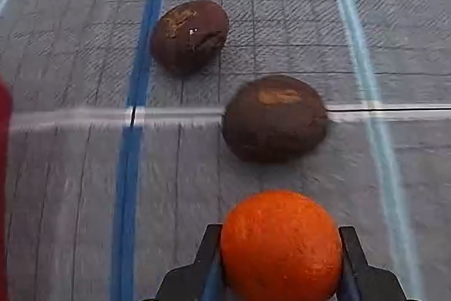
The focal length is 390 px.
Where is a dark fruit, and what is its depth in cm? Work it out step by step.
Location: (275, 119)
Opposite edges: (224, 138), (322, 100)
Apparent span = √((322 − 224)² + (138 − 100)²) = 105 px
Physical span ≈ 3.9 cm
Depth = focal length × physical span / apparent span = 390 × 3.9 / 105 = 14.5 cm
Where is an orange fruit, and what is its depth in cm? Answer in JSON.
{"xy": [282, 253], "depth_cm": 9.9}
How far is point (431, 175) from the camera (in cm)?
15.8
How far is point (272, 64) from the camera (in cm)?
17.7
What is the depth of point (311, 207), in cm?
11.0
